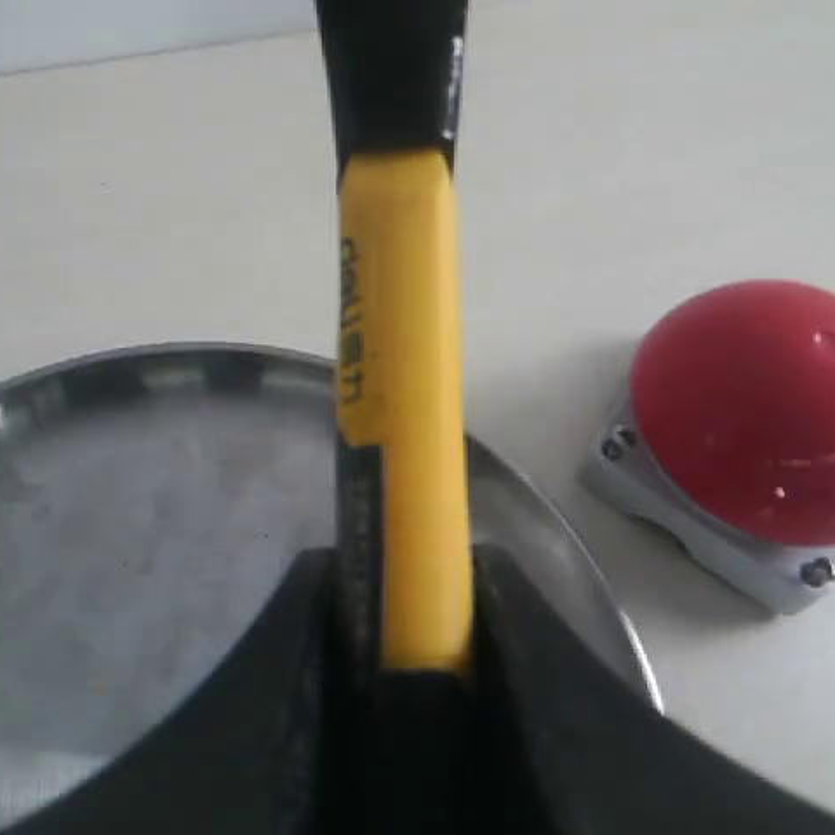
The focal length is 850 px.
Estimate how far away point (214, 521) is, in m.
0.27
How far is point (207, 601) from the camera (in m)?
0.26
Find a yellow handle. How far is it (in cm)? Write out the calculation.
Position in the image: (399, 322)
Edges: (390, 153), (412, 668)
Apparent span = sqrt((412 - 390)^2 + (668 - 153)^2) = 515 px
Real span: about 5.1 cm
Depth = focal length * real span / apparent span = 850 * 5.1 / 515 = 8.4 cm
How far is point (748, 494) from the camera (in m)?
0.25
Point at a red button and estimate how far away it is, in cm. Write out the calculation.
Position in the image: (778, 399)
Edges: (775, 280), (775, 541)
Apparent span = 541 - 280 = 261 px
Real span: about 8.0 cm
Depth = focal length * real span / apparent span = 850 * 8.0 / 261 = 26.1 cm
